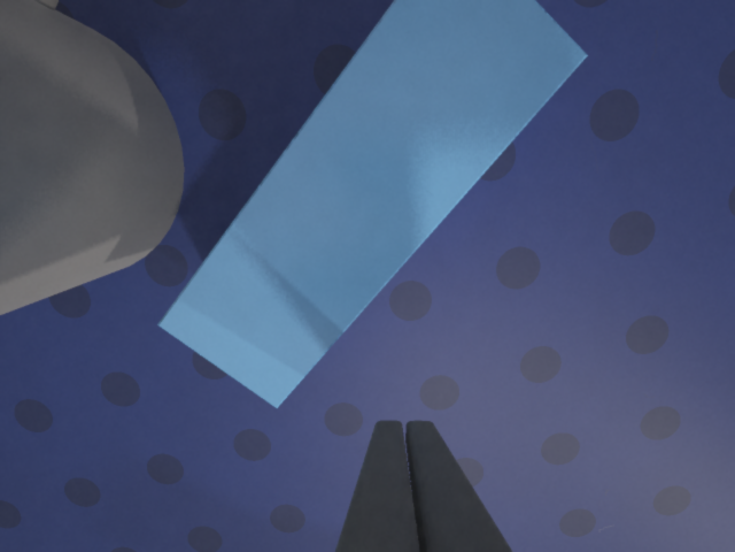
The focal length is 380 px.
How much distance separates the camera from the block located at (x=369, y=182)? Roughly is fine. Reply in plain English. It's 9 centimeters away.
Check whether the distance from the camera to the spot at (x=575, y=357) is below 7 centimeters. No.
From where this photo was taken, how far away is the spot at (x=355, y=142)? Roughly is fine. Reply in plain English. Depth: 9 centimeters.
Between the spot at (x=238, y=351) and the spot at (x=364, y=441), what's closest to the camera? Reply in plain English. The spot at (x=238, y=351) is closest.
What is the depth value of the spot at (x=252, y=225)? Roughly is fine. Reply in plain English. 10 centimeters from the camera.
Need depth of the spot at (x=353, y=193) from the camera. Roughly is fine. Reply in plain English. 9 centimeters from the camera.
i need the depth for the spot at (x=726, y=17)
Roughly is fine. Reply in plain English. Somewhere near 12 centimeters.
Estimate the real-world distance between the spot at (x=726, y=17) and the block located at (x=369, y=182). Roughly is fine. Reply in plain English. They're about 13 centimeters apart.
